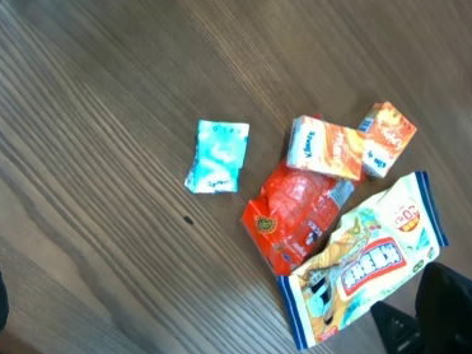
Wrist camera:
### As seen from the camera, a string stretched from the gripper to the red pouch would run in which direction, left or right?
right

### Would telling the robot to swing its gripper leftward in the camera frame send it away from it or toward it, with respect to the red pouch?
away from it

